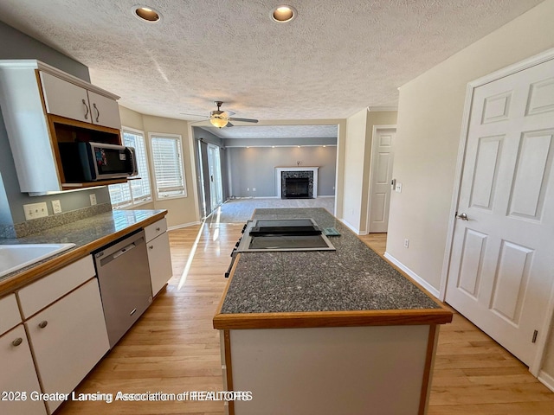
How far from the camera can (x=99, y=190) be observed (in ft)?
7.40

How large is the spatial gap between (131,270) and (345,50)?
259cm

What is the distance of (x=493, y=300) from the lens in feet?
5.45

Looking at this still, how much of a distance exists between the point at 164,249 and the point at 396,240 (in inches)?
113

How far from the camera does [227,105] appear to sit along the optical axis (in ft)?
11.5

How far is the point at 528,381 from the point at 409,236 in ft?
4.65

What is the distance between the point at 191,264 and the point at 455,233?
3130 mm

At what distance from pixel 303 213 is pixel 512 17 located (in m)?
1.99

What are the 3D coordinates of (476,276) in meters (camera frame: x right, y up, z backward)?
(1.66, -0.57, -1.79)

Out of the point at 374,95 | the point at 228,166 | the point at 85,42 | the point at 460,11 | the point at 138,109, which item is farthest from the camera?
the point at 228,166

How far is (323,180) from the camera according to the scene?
8961 mm

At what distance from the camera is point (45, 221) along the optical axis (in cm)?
170

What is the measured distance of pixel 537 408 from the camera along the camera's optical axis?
1236mm

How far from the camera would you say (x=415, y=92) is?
7.93 feet

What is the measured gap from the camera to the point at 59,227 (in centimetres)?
176

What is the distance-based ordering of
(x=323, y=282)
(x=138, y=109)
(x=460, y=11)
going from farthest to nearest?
(x=138, y=109) > (x=460, y=11) > (x=323, y=282)

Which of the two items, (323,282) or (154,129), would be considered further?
(154,129)

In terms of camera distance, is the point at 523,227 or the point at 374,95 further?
the point at 374,95

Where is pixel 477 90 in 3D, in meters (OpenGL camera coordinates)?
(1.61, 0.94, -1.72)

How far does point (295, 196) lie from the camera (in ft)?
29.2

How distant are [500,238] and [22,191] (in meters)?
3.51

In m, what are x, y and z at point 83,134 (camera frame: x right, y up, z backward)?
(-1.84, 0.69, -2.04)

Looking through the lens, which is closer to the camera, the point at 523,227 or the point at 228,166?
the point at 523,227
